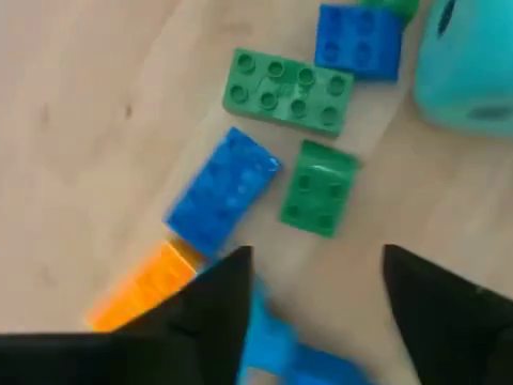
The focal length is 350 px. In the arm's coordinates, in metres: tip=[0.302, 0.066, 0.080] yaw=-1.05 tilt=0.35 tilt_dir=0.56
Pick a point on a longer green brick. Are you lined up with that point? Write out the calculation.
Longer green brick: pixel (289, 94)
Going straight down, the gripper lands at: (305, 231)
Error right in the picture ≈ -0.008 m
Error up in the picture ≈ 0.072 m
Picture right, in the arm's axes = (cos(yaw), sin(yaw)) = (cos(-1.05), sin(-1.05)) = (0.498, -0.867)
Picture up, in the arm's axes = (-sin(yaw), cos(yaw)) = (0.867, 0.498)
Move = error right × picture right + error up × picture up = -0.008 × (0.498, -0.867) + 0.072 × (0.867, 0.498) = (0.058, 0.043) m
New position = tip + move = (0.302, 0.066) + (0.058, 0.043) = (0.360, 0.109) m
Distance to move = √(0.058² + 0.043²) = 0.072 m
Lined up (within 0.02 m)? 0.072 ≥ 0.02, so no
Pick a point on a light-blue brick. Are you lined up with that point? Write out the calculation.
Light-blue brick: pixel (276, 348)
Going straight down, the gripper lands at: (305, 231)
Error right in the picture ≈ -0.016 m
Error up in the picture ≈ -0.062 m
Picture right, in the arm's axes = (cos(yaw), sin(yaw)) = (cos(-1.05), sin(-1.05)) = (0.498, -0.867)
Picture up, in the arm's axes = (-sin(yaw), cos(yaw)) = (0.867, 0.498)
Move = error right × picture right + error up × picture up = -0.016 × (0.498, -0.867) + (-0.062) × (0.867, 0.498) = (-0.062, -0.017) m
New position = tip + move = (0.302, 0.066) + (-0.062, -0.017) = (0.240, 0.049) m
Distance to move = √((-0.062)² + (-0.017)²) = 0.064 m
Lined up (within 0.02 m)? 0.064 ≥ 0.02, so no
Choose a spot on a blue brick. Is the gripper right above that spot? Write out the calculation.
Blue brick: pixel (222, 193)
Going straight down, the gripper lands at: (305, 231)
Error right in the picture ≈ -0.043 m
Error up in the picture ≈ 0.021 m
Picture right, in the arm's axes = (cos(yaw), sin(yaw)) = (cos(-1.05), sin(-1.05)) = (0.498, -0.867)
Picture up, in the arm's axes = (-sin(yaw), cos(yaw)) = (0.867, 0.498)
Move = error right × picture right + error up × picture up = -0.043 × (0.498, -0.867) + 0.021 × (0.867, 0.498) = (-0.003, 0.048) m
New position = tip + move = (0.302, 0.066) + (-0.003, 0.048) = (0.299, 0.114) m
Distance to move = √((-0.003)² + 0.048²) = 0.048 m
Lined up (within 0.02 m)? 0.048 ≥ 0.02, so no
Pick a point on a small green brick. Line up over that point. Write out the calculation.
Small green brick: pixel (315, 186)
Going straight down, the gripper lands at: (305, 231)
Error right in the picture ≈ 0.005 m
Error up in the picture ≈ 0.025 m
Picture right, in the arm's axes = (cos(yaw), sin(yaw)) = (cos(-1.05), sin(-1.05)) = (0.498, -0.867)
Picture up, in the arm's axes = (-sin(yaw), cos(yaw)) = (0.867, 0.498)
Move = error right × picture right + error up × picture up = 0.005 × (0.498, -0.867) + 0.025 × (0.867, 0.498) = (0.024, 0.008) m
New position = tip + move = (0.302, 0.066) + (0.024, 0.008) = (0.326, 0.074) m
Distance to move = √(0.024² + 0.008²) = 0.025 m
Lined up to begin with (within 0.02 m)? 0.025 ≥ 0.02, so no
